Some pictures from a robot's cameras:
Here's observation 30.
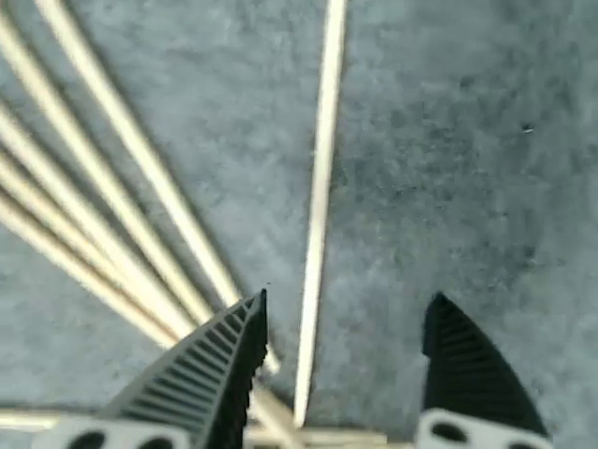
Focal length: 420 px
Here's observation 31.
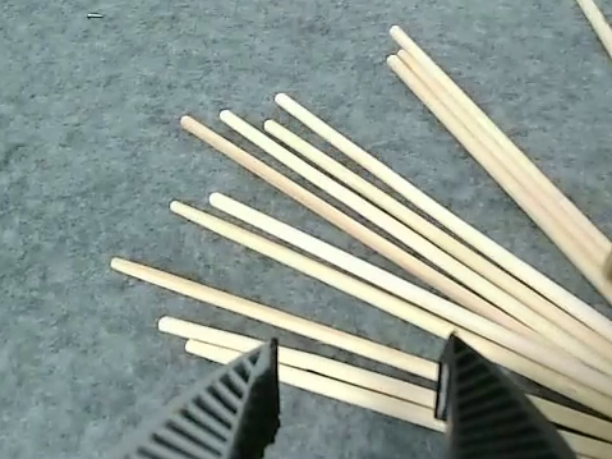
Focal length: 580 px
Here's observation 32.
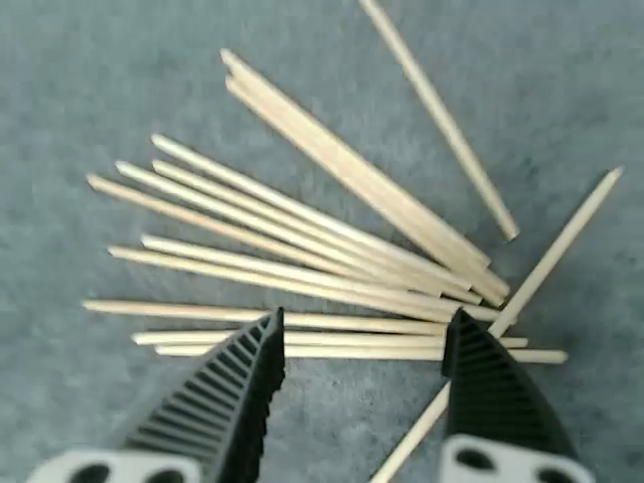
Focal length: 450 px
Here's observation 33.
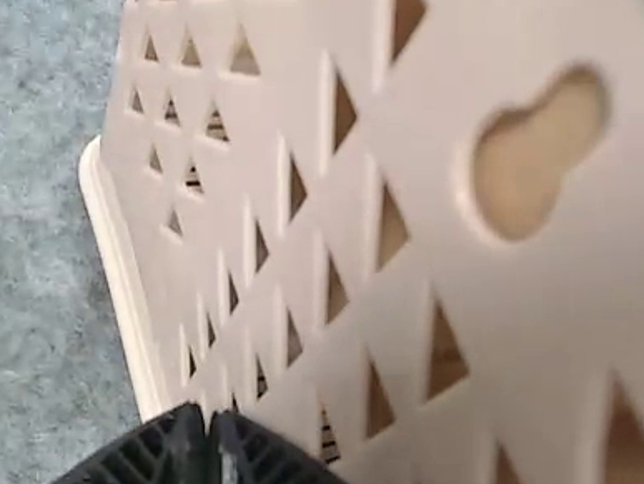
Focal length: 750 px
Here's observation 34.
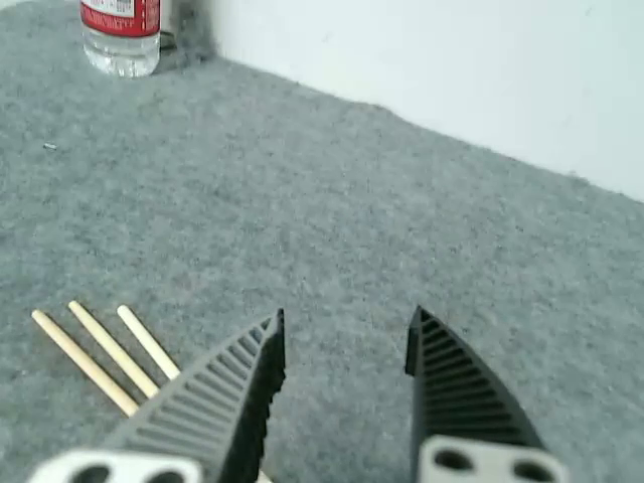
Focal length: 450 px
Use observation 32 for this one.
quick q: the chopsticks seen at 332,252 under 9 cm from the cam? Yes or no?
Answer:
no
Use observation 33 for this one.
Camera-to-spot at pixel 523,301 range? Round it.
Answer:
approximately 8 cm
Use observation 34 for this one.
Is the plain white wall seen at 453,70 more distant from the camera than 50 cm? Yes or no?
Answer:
no
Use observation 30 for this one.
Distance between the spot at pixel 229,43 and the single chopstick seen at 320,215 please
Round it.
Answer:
approximately 7 cm
